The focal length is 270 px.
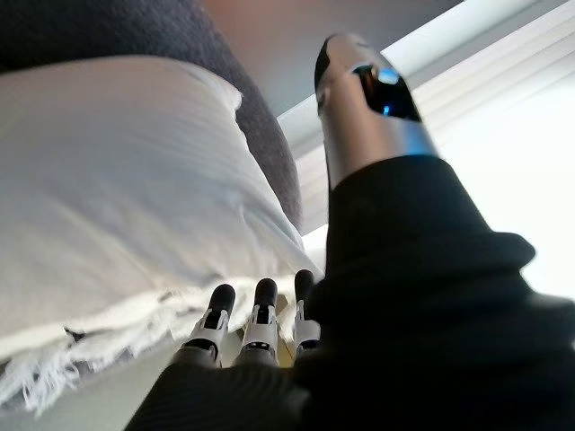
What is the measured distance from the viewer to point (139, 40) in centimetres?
52.2

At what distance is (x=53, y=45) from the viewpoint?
47.5cm

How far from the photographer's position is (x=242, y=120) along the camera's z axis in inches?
24.01

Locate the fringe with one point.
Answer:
[80,350]

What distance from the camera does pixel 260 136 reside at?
0.610 meters

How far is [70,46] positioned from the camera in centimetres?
48.5
